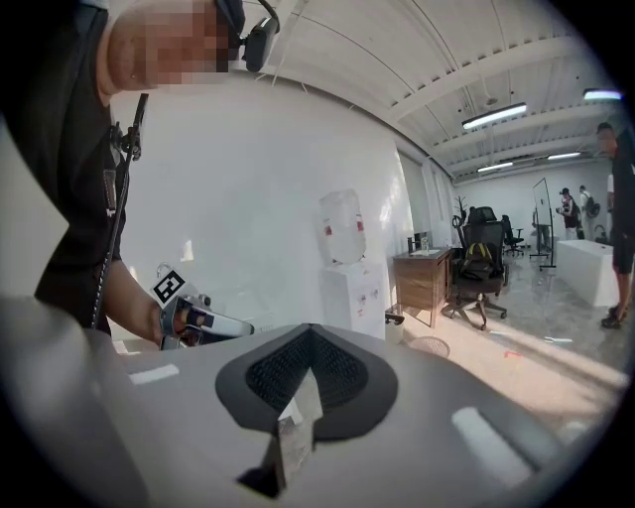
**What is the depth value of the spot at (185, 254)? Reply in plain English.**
The camera is separated from the spot at (185, 254) by 764 millimeters.

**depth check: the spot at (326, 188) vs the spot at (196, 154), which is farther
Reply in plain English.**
Of the spot at (326, 188) and the spot at (196, 154), the one farther from the camera is the spot at (326, 188).

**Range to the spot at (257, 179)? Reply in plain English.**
In this image, the depth of the spot at (257, 179) is roughly 990 millimeters.

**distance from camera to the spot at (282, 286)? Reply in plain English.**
Seen from the camera, the spot at (282, 286) lies at a depth of 1065 millimeters.

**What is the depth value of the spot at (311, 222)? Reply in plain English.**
The spot at (311, 222) sits 1191 millimeters from the camera.

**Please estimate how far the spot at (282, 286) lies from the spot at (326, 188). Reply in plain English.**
The spot at (282, 286) and the spot at (326, 188) are 926 millimeters apart.

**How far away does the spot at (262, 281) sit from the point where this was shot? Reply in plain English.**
Looking through the camera, the spot at (262, 281) is about 999 millimeters away.

